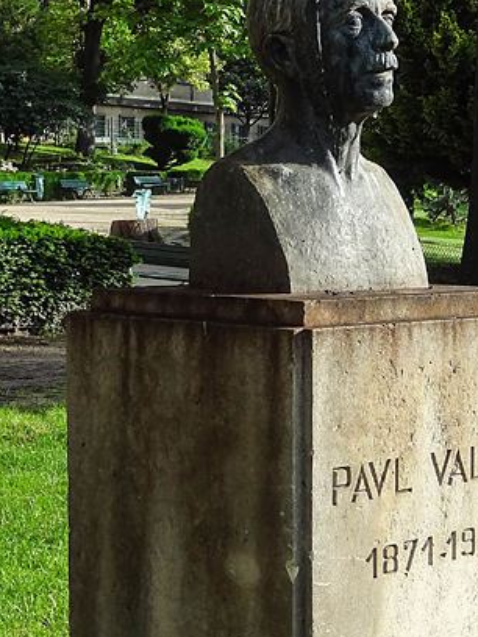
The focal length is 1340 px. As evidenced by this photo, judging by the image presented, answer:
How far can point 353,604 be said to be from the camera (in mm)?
2997

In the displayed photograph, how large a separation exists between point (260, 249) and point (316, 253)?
5.4 inches

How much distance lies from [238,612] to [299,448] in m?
0.44

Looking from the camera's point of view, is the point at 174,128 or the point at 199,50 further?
the point at 174,128

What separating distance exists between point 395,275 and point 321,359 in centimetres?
64

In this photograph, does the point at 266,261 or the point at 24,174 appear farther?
the point at 24,174

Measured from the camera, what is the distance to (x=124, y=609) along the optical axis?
340 centimetres

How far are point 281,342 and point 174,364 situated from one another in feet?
1.29

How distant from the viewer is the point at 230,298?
3.08m

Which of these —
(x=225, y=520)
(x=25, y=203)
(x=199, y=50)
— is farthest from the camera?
(x=25, y=203)

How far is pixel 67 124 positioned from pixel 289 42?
44.3m

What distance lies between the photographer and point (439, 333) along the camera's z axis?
3.15 m

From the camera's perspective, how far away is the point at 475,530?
129 inches

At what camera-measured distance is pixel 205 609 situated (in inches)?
124

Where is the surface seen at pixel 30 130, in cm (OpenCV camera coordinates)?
(-701, -631, 4597)

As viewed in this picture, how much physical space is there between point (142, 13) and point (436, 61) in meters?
4.92

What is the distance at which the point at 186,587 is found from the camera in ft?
10.5

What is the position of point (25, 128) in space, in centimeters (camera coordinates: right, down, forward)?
(-715, -636, 4591)

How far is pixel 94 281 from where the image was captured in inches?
575

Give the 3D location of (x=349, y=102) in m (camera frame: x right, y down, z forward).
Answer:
(0.28, -0.54, 3.38)

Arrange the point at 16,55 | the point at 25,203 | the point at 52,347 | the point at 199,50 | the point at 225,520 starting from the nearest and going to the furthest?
the point at 225,520, the point at 52,347, the point at 199,50, the point at 25,203, the point at 16,55

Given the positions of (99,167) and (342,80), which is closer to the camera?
(342,80)

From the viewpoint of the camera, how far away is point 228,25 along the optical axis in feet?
56.0
